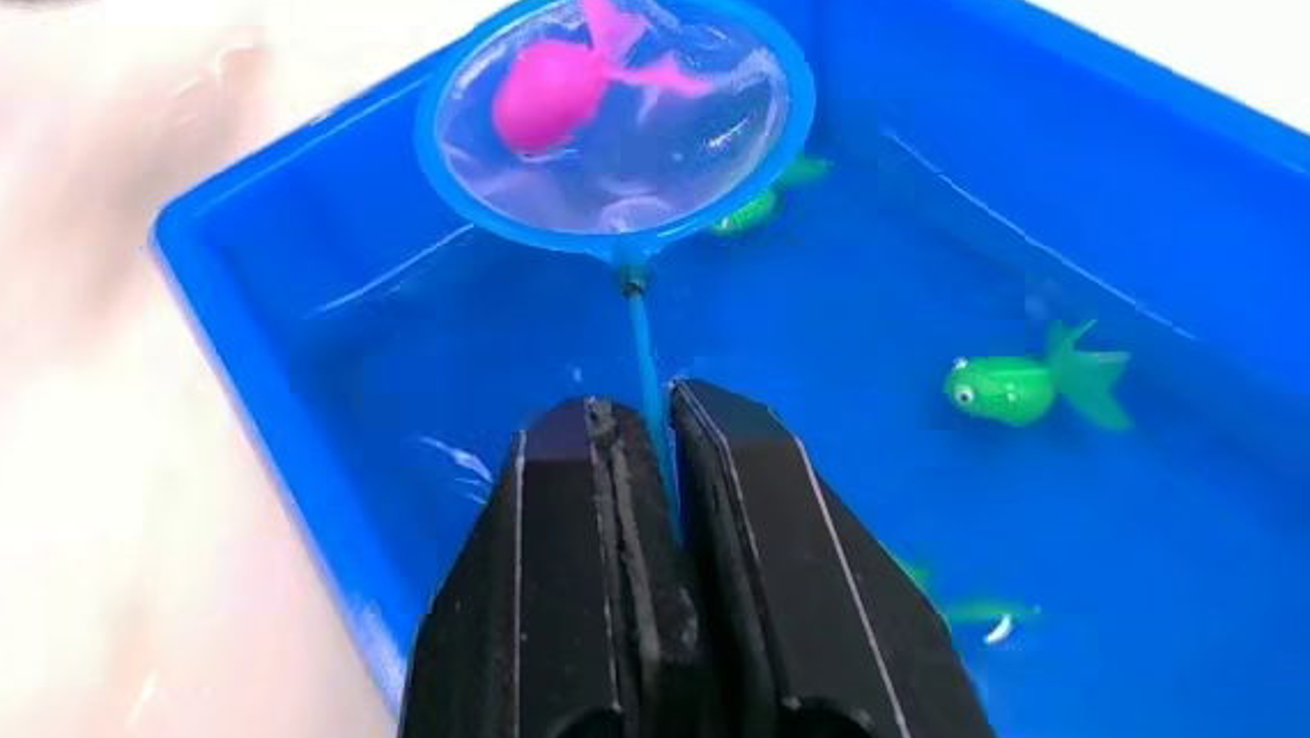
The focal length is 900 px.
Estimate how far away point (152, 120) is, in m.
0.391
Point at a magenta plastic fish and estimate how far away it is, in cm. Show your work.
Position in the image: (548, 93)
Endpoints: (519, 153), (646, 26)
Apparent size = √((646 - 519)² + (153 - 26)²) = 180 px
Real size ≈ 3.6 cm
Distance from the camera = focal length · real size / apparent size = 900 · 3.6 / 180 = 18.0 cm
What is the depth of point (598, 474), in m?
0.073
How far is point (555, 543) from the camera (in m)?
0.066
